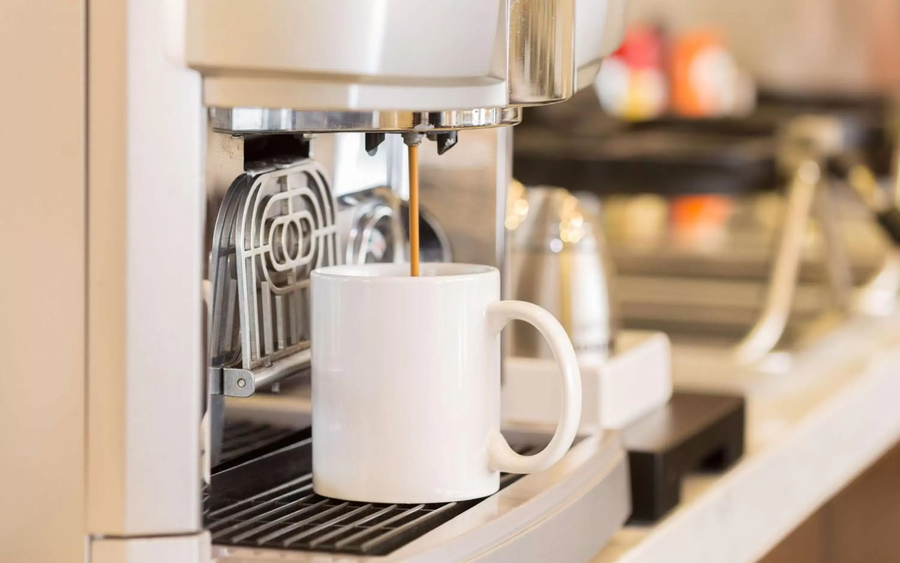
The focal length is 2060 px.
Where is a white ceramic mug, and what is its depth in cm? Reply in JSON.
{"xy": [419, 383], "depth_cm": 89.1}
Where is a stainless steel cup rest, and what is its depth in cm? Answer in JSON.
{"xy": [266, 275], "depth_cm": 94.0}
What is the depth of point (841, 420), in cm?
132.1
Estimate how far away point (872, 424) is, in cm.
138.9
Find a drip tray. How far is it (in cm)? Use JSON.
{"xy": [380, 529], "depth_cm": 86.0}
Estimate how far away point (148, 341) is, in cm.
80.0
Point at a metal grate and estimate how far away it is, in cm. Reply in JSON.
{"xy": [323, 514], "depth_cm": 89.1}
